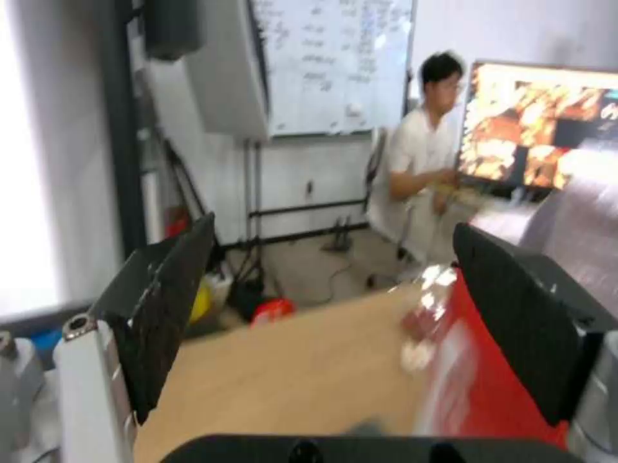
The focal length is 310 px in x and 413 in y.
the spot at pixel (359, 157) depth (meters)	3.38
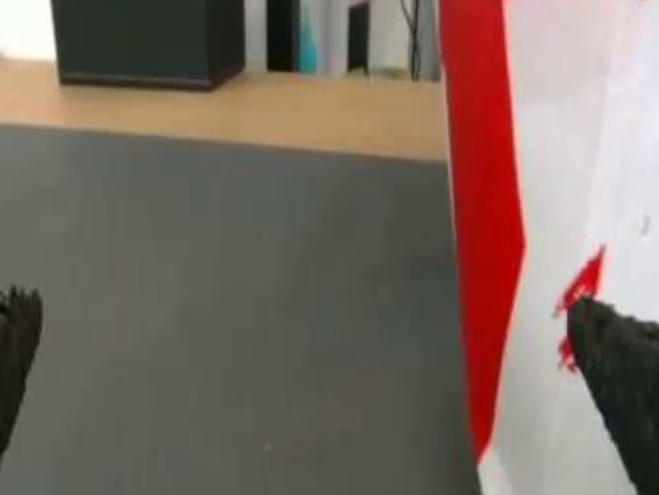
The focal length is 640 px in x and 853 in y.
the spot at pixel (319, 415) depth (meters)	0.28
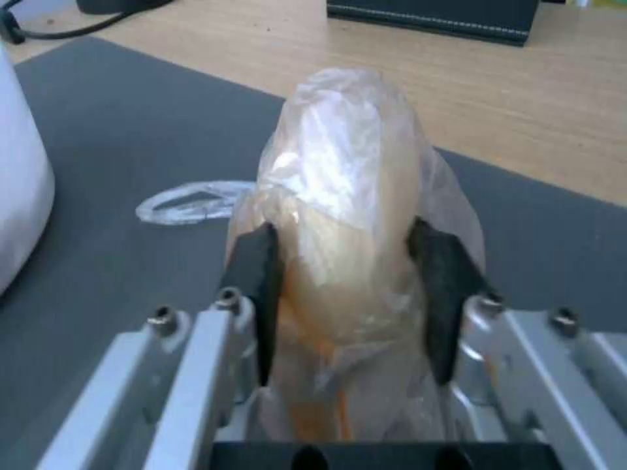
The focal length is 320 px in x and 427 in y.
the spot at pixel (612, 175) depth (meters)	0.16
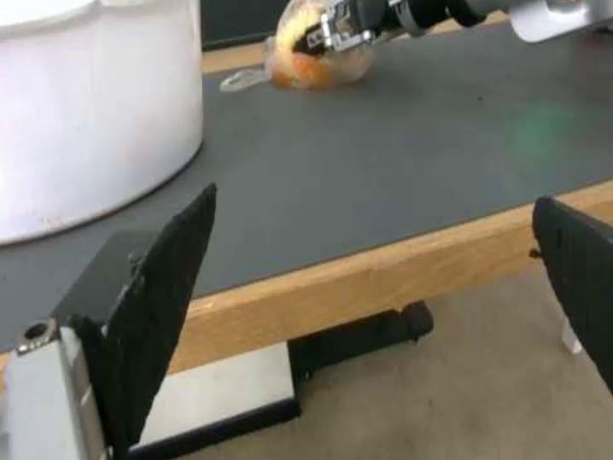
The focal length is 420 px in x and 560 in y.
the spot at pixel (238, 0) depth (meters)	0.66
